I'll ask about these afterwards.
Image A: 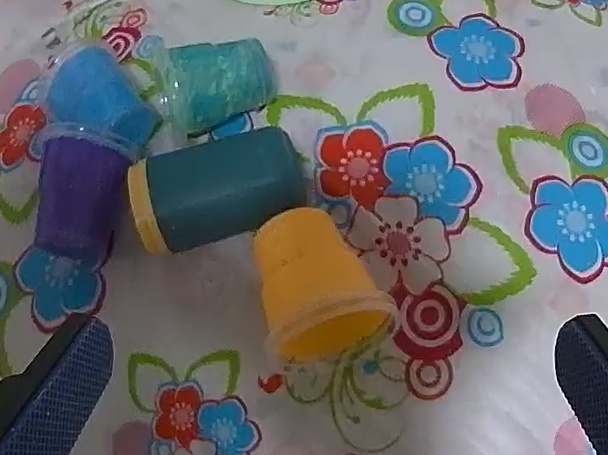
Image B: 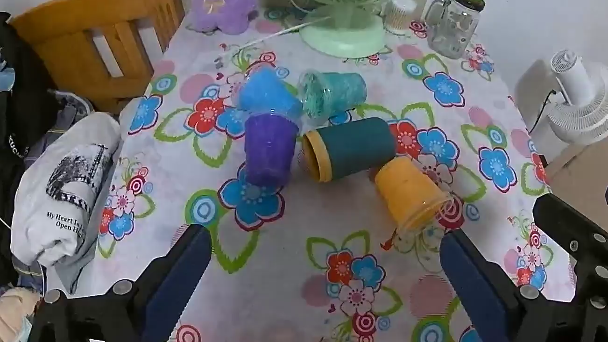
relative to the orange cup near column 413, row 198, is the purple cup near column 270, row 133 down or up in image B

up

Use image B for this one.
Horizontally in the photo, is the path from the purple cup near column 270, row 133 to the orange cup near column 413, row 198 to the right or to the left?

right

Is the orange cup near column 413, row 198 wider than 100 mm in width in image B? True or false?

false

